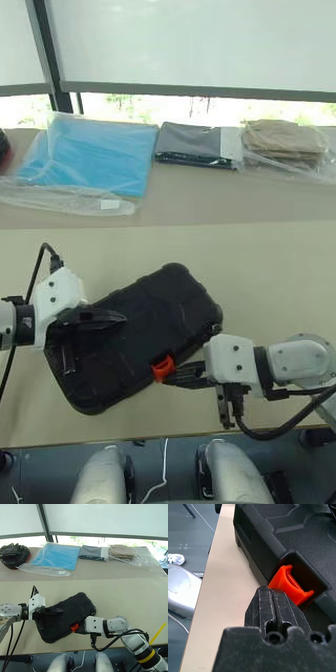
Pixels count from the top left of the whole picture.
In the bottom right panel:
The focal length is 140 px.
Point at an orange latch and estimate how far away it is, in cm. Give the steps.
Pixel: (292, 586)
Edges: (275, 573), (309, 597)
Size in pixels = √((309 - 275)² + (597 - 573)²) = 42 px
Real size ≈ 3.0 cm
Depth = focal length × real size / size in pixels = 140 × 3.0 / 42 = 10.0 cm
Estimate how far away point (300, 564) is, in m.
0.104
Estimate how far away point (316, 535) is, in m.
0.122
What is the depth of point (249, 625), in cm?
6.3
